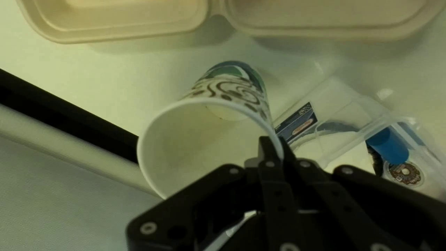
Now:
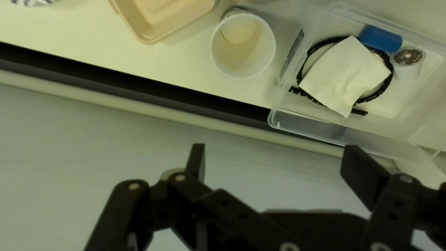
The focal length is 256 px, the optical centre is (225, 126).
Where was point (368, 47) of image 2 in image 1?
[369, 147]
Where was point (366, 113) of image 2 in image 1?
hidden
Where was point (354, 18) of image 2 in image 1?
[368, 109]
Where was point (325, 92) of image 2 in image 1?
hidden
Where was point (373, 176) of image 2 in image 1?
on the gripper
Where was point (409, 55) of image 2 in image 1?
[407, 171]
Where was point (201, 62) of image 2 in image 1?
[147, 94]
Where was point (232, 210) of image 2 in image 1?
on the gripper
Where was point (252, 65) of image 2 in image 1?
[232, 141]
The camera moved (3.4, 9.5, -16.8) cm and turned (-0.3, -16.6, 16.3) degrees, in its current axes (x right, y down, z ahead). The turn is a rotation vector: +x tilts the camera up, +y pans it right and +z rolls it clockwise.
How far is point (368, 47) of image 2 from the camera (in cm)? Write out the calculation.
In image 1: (369, 147)
Lens distortion: small
With the camera's turn undone = (369, 147) rotated by (0.3, 16.6, -16.3) degrees = (489, 87)
Disparity in x = 489 - 368 = 121 px
Pixels from centre = 489 - 225 = 264 px
Depth = (focal length · move right - pixels from centre · move ahead) / disparity = (256 · 3.4 - 264 · (-16.8)) / 121 = (870.4 - (-4435.2)) / 121 = 5305.6 / 121 = 43.8 cm
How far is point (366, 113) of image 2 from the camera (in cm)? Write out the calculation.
In image 1: hidden, so can't triangulate
Estimated depth ≈ 52.3 cm
